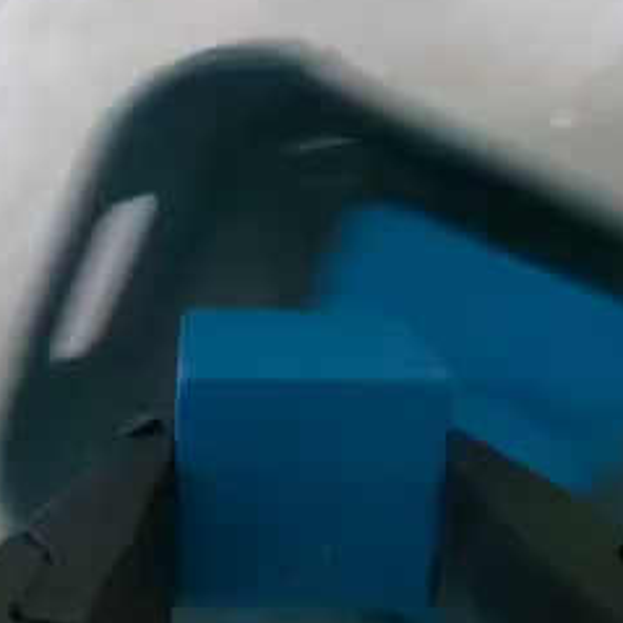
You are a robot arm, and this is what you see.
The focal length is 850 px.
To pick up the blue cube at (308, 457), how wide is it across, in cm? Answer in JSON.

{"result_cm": 2.9}

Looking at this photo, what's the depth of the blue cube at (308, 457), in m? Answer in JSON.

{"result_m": 0.089}

